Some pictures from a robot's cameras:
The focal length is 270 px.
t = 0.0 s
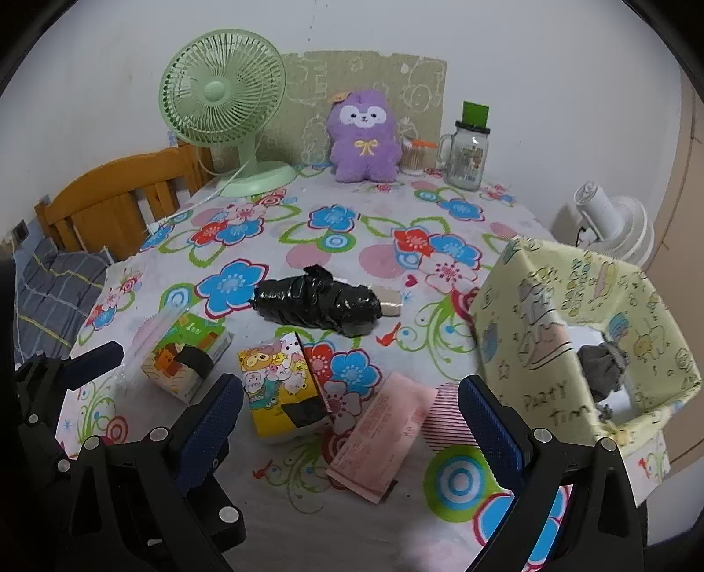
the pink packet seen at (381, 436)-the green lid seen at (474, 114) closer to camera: The pink packet.
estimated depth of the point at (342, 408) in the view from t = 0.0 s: 7.3 inches.
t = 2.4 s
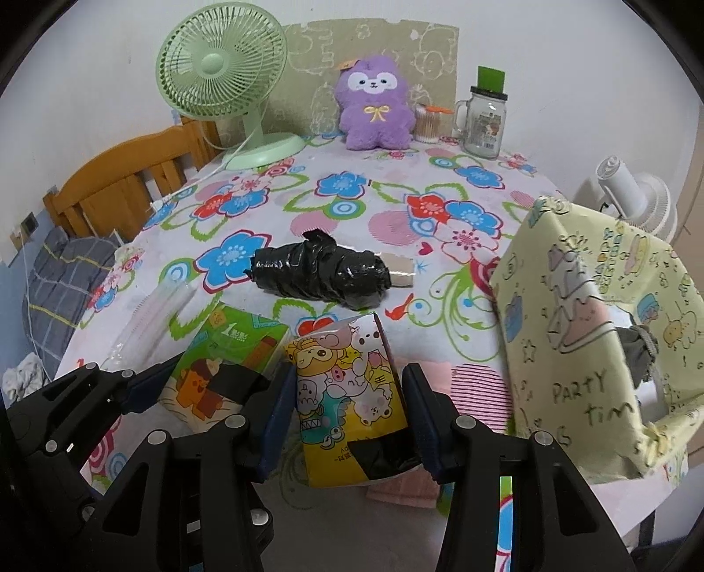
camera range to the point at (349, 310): 8.2 inches.
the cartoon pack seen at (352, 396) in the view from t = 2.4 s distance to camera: 4.3 inches.
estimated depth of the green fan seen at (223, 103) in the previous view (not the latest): 11.8 inches.
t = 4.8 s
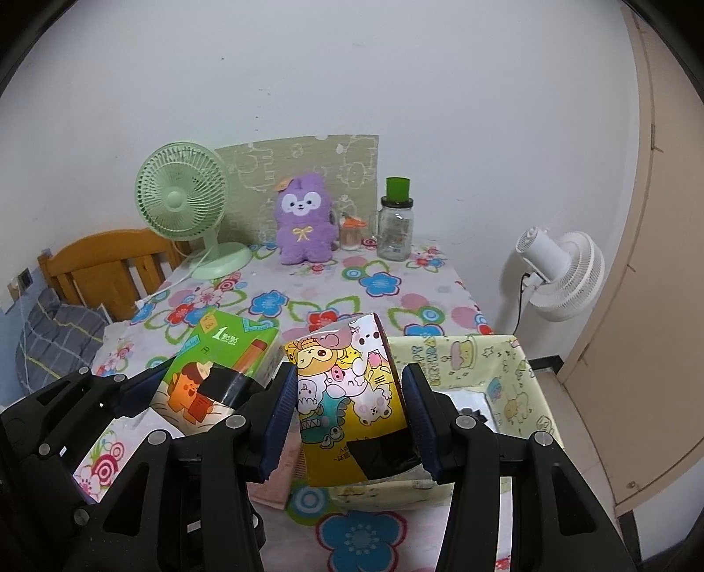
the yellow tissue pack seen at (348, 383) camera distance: 4.5 inches.
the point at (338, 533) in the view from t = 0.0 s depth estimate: 4.8 inches.
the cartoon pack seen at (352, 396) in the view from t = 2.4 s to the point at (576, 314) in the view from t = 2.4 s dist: 4.2 inches.
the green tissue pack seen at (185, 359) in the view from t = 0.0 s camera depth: 7.2 inches.
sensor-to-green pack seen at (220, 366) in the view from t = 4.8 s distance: 4.7 inches.
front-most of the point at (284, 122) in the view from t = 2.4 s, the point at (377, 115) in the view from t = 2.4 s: The point at (377, 115) in the view from t = 2.4 s.
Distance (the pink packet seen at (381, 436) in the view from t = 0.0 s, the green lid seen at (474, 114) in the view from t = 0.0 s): 21.3 inches.
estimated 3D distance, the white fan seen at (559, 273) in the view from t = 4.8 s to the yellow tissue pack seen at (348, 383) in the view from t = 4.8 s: 29.8 inches.
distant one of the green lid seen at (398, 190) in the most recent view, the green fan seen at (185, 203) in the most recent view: The green lid.
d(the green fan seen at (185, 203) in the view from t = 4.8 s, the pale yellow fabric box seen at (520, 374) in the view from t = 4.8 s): 23.6 inches.
